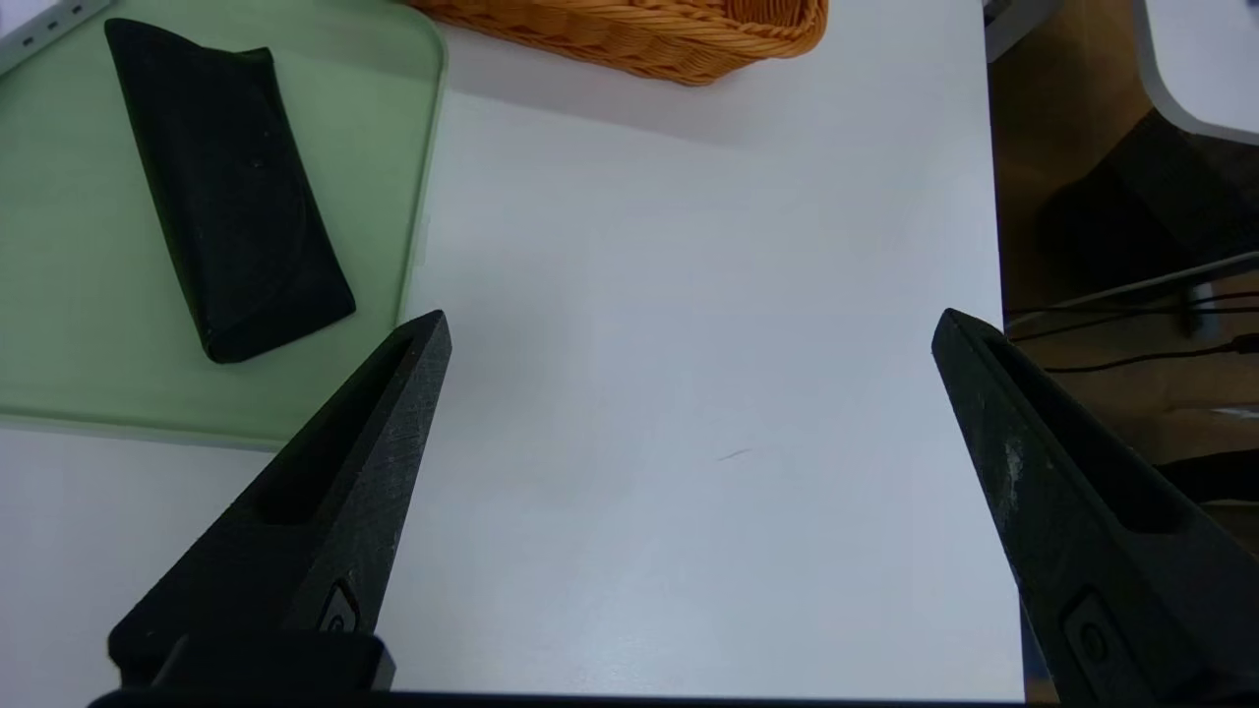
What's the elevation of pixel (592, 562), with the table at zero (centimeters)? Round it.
0

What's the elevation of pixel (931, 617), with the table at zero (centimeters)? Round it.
0

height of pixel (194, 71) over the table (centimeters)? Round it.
4

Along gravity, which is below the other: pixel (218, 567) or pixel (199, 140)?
pixel (199, 140)

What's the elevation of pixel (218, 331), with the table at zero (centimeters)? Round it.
4

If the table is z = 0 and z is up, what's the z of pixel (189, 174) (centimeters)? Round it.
4

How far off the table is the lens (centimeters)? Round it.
36

